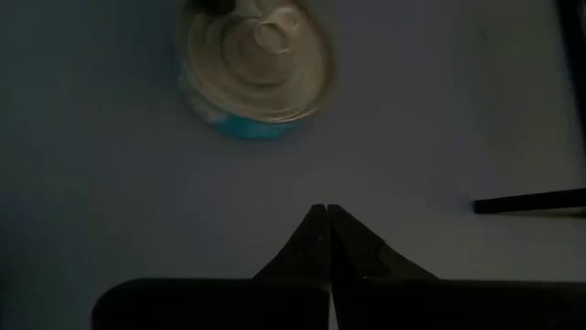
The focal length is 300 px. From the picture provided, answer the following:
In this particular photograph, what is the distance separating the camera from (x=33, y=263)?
0.422ft

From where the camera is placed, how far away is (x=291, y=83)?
16.4 centimetres

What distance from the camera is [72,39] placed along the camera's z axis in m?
0.15

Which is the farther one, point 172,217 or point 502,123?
point 502,123

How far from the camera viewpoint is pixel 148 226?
0.490ft

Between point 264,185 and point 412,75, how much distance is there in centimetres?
16.4

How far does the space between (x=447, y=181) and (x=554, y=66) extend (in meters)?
0.25

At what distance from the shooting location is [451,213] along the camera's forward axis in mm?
233

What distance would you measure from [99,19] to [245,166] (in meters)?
0.11

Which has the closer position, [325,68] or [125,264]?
[125,264]

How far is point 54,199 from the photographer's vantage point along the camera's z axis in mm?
137

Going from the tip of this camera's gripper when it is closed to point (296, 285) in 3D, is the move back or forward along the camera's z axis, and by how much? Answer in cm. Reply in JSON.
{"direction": "back", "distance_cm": 7.4}

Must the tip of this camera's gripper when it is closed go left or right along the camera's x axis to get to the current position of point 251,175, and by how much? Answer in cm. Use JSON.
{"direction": "left", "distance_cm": 3.7}

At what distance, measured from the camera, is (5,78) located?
140 millimetres

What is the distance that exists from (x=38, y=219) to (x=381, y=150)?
20.2 cm

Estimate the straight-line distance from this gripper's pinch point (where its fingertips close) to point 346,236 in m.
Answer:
0.03

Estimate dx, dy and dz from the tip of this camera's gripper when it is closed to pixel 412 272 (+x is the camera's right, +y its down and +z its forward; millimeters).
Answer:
(13, 3, -49)

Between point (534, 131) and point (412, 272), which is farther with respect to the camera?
point (534, 131)

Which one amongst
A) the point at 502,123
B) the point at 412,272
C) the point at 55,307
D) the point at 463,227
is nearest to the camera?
the point at 412,272

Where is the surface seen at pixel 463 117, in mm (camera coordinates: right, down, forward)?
(149, -44, 264)

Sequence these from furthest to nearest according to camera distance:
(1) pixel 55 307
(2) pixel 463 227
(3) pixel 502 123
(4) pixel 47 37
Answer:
(3) pixel 502 123
(2) pixel 463 227
(4) pixel 47 37
(1) pixel 55 307

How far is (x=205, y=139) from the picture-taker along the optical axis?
17.1 centimetres

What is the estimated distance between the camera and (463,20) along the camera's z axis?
0.979ft

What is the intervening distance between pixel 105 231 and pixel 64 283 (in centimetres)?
2.6

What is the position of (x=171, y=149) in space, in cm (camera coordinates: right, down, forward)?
(-6.8, -0.9, 16.2)

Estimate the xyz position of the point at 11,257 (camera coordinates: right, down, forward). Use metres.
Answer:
(-0.122, 0.038, 0.126)

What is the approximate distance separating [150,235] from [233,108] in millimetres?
76
